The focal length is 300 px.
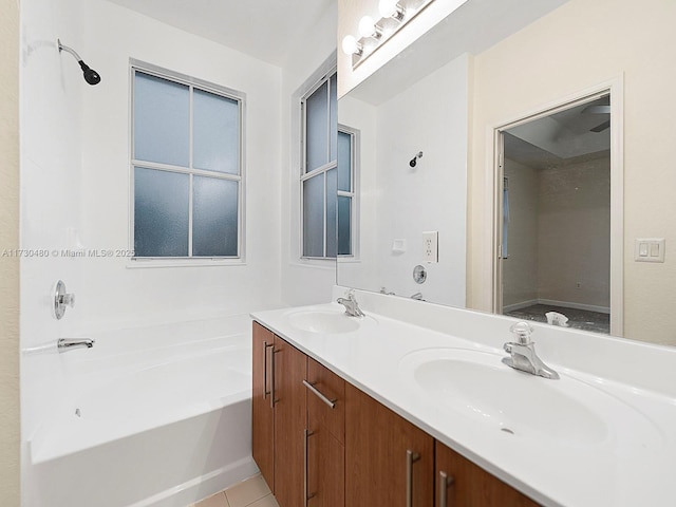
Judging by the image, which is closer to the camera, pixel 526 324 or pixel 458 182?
pixel 526 324

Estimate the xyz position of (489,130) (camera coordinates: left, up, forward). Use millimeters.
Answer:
(-527, 428, 1027)

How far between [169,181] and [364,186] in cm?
177

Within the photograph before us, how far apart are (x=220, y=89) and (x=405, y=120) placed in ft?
6.68

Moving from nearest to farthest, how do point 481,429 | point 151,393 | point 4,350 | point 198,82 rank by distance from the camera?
point 481,429 → point 4,350 → point 151,393 → point 198,82

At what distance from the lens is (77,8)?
6.15 feet

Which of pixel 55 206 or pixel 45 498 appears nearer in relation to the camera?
pixel 45 498

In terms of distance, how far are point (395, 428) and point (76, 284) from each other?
2.19m

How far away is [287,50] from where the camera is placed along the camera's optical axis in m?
2.59

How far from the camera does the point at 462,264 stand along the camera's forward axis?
1.13 metres

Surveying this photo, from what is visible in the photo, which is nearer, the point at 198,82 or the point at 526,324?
the point at 526,324

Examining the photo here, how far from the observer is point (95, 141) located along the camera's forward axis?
6.75ft

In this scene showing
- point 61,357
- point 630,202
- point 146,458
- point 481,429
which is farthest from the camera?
point 61,357

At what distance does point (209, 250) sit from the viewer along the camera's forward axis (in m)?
2.63

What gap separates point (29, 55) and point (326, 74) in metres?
1.77

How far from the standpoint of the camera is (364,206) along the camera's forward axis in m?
1.63

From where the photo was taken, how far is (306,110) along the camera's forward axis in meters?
2.67

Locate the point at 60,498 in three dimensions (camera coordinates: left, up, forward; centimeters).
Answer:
(104, -92, 111)

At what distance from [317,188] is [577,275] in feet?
6.47

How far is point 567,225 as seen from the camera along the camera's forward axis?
86 centimetres

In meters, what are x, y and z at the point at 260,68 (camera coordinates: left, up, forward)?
(0.72, 1.72, 2.74)

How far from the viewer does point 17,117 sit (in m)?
1.01

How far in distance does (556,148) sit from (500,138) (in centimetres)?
18
